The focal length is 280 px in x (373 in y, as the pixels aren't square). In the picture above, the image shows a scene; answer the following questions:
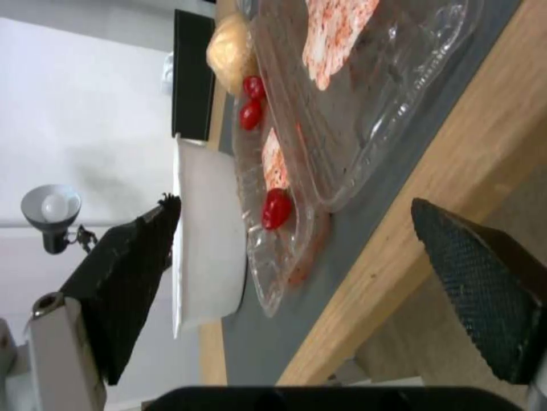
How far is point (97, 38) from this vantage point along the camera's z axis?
2.283 feet

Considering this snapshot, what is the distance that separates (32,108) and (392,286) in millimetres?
959

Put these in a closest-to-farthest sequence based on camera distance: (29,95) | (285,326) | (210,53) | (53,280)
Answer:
(285,326)
(210,53)
(29,95)
(53,280)

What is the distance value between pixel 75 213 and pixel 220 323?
538 mm

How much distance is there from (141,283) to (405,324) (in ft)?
3.610

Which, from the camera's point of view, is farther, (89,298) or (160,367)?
(160,367)

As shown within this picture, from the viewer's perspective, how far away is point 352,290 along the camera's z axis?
0.592ft

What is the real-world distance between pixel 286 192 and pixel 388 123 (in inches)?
4.38

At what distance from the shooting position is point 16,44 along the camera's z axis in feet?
2.138

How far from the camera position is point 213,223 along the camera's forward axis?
0.352 m

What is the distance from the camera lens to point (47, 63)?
27.25 inches

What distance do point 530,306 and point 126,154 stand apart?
1005mm

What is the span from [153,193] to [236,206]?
0.755 meters

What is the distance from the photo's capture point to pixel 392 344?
106.4 cm

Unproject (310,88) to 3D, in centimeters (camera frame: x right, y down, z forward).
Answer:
(2.8, -6.8, 21.4)

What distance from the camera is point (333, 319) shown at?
0.655 feet

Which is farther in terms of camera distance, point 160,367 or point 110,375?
point 160,367

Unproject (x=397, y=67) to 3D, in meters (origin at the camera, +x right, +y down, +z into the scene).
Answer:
(0.064, -0.053, 0.142)

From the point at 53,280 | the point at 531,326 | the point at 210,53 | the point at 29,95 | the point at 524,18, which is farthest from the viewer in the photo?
the point at 53,280

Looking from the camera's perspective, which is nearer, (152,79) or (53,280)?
(152,79)

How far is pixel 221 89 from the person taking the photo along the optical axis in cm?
61.3

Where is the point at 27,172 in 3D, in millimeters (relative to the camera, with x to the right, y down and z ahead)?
(-760, -75, 845)

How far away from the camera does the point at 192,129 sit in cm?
76.5
